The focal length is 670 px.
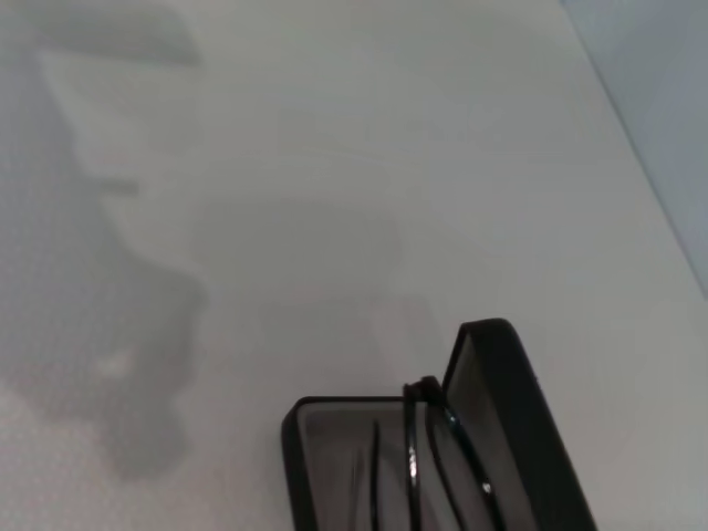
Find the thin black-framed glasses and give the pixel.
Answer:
(413,449)

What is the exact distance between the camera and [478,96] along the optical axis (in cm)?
47.2

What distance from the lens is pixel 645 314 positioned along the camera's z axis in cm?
41.0

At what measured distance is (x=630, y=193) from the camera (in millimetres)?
490

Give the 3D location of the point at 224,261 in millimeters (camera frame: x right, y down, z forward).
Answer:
(-60, -2, 290)

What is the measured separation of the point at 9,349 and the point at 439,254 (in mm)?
208

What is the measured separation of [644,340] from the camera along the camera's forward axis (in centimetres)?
39.4

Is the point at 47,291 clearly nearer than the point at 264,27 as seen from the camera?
Yes

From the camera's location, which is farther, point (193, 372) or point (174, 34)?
point (174, 34)

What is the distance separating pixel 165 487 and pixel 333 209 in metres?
0.161

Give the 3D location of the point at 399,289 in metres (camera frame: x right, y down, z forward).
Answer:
(0.019, 0.011, 0.328)

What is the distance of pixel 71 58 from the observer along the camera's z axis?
0.317 meters

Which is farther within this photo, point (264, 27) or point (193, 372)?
point (264, 27)

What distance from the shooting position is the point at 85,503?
0.704 ft

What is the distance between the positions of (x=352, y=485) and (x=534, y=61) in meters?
0.404

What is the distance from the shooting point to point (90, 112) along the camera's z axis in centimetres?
30.4

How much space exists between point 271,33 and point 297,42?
16 mm

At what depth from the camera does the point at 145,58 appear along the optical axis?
340 millimetres
